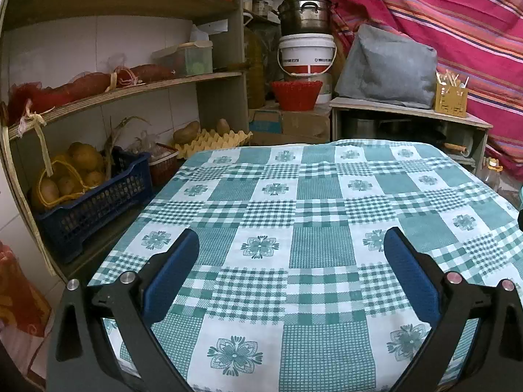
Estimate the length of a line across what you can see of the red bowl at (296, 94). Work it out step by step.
True size ≈ 18.7 cm
Opposite edges: (275, 95), (318, 95)
Size in the image = 318 - 275 = 43 px
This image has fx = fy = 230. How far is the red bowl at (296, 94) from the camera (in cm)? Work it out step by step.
Depth = focal length × true size / size in the image = 230 × 18.7 / 43 = 100.0 cm
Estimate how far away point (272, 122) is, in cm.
92.1
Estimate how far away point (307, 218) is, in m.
0.33
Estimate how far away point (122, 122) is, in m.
0.56
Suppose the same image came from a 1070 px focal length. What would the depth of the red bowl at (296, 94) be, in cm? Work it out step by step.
Depth = focal length × true size / size in the image = 1070 × 18.7 / 43 = 465.3 cm
